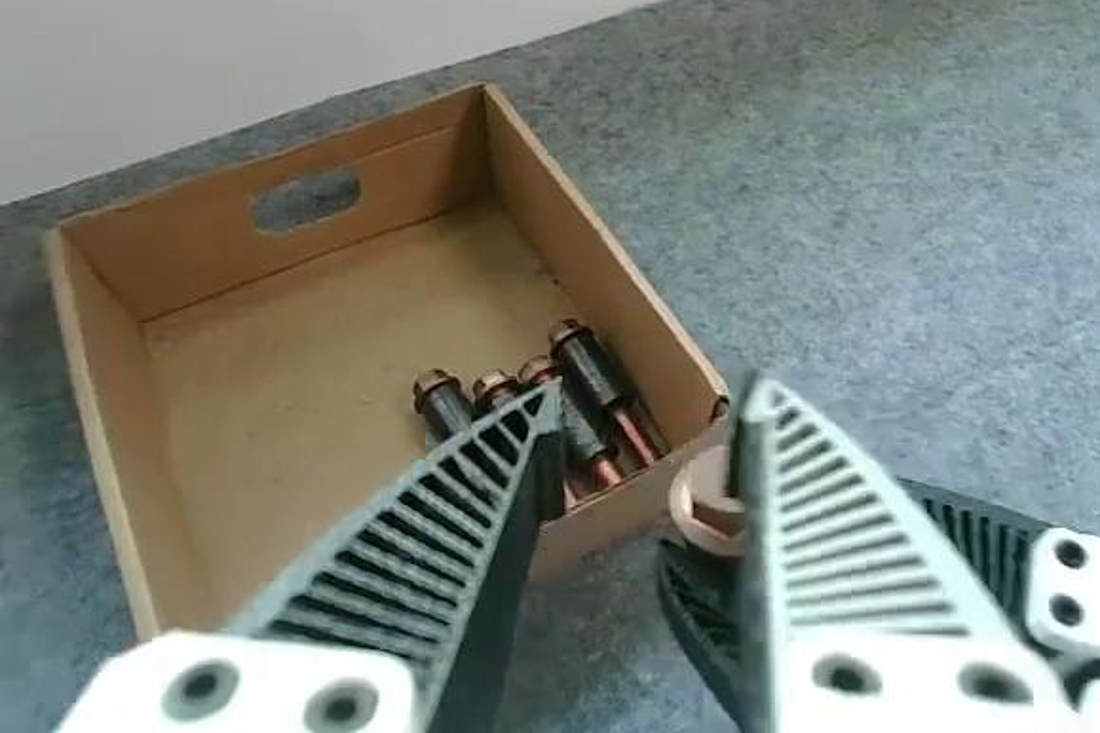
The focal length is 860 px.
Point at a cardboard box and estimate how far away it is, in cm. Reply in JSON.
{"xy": [247, 357], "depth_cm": 36.6}
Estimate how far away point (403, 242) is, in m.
0.410
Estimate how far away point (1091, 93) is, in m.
0.494
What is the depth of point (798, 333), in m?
0.378
